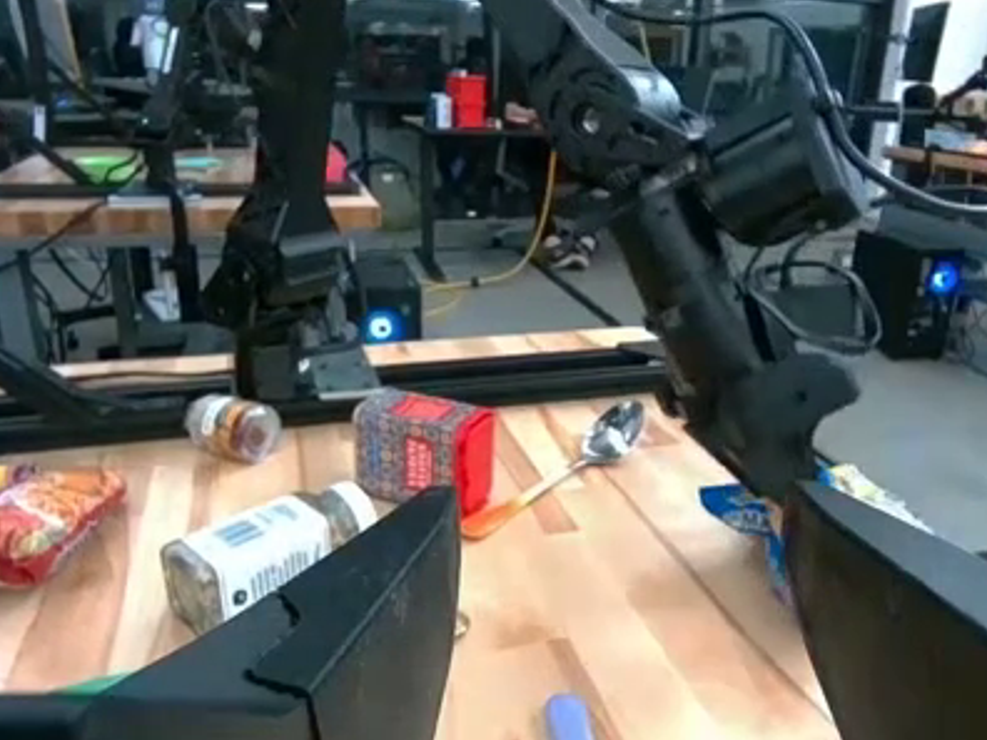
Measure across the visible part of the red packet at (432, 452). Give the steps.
Physical size ≈ 9.0 cm
Edge pixels: (358, 439), (492, 464)
Size in pixels = √((492 - 358)² + (464 - 439)²) = 136 px
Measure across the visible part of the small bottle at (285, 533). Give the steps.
Physical size ≈ 11.0 cm
Edge pixels: (171, 596), (362, 492)
Size in pixels = √((362 - 171)² + (596 - 492)²) = 217 px
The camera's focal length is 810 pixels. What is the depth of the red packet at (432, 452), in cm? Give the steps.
Depth = focal length · physical size / size in pixels = 810 · 9.0 / 136 = 53.6 cm
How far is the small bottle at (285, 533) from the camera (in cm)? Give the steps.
Depth = focal length · physical size / size in pixels = 810 · 11.0 / 217 = 41.1 cm
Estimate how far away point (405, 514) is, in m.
0.096
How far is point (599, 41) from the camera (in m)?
0.428
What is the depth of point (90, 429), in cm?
59.6
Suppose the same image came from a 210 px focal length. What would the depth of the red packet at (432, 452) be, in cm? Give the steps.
Depth = focal length · physical size / size in pixels = 210 · 9.0 / 136 = 13.9 cm
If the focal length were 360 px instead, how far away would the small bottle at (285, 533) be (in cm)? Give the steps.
Depth = focal length · physical size / size in pixels = 360 · 11.0 / 217 = 18.2 cm
